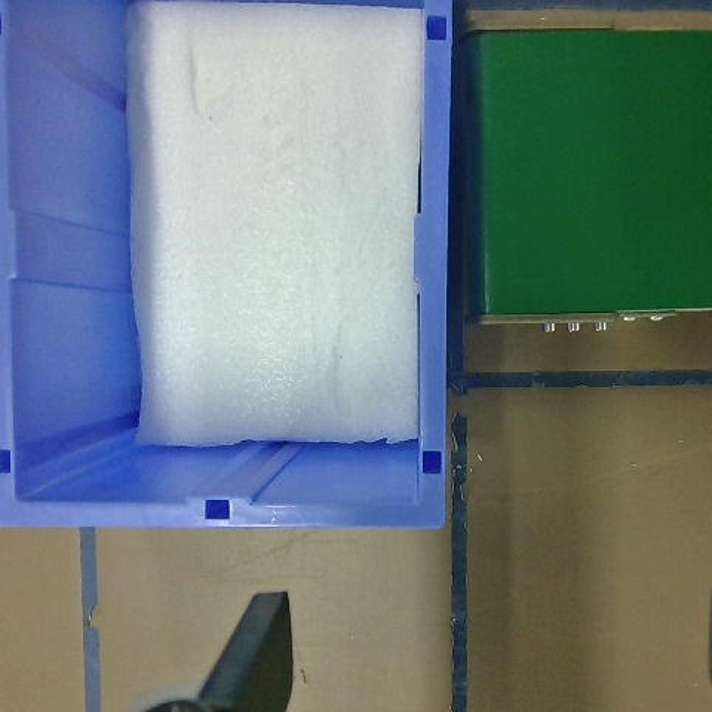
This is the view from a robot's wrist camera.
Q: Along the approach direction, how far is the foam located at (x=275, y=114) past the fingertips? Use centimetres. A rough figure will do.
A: About 26 centimetres.
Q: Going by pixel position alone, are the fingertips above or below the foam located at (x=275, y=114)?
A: The fingertips appear below the foam located at (x=275, y=114) in the 2D image.
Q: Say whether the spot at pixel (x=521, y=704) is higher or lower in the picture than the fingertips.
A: The spot at pixel (x=521, y=704) is lower in the picture.
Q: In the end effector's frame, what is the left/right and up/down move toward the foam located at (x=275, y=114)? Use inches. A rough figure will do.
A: The gripper should go 4 inches left and 7 inches up.
